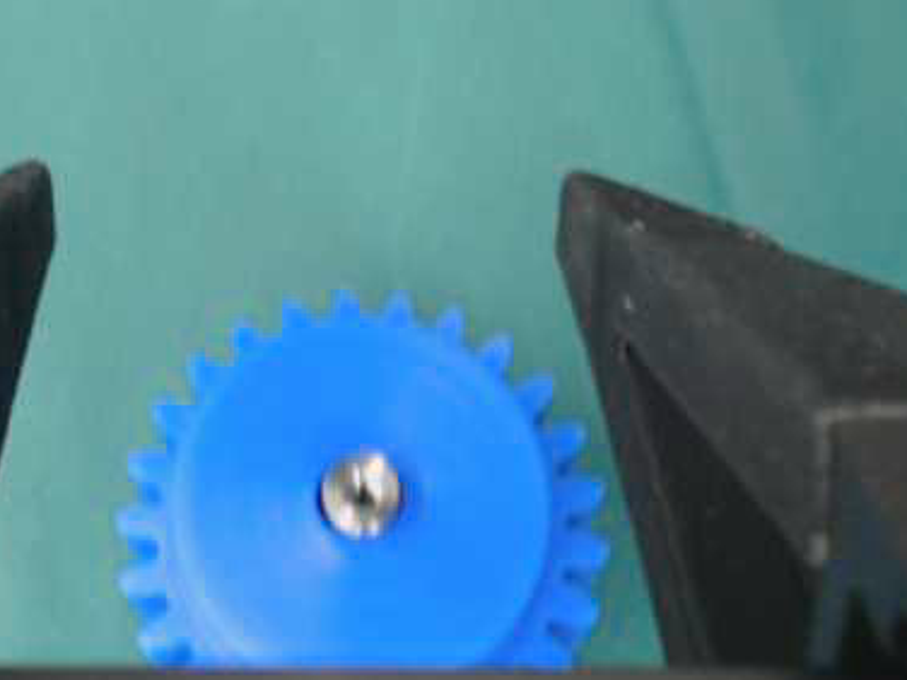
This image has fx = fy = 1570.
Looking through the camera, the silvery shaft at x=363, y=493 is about 24 centimetres away.
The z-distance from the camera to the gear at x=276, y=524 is 24 centimetres.
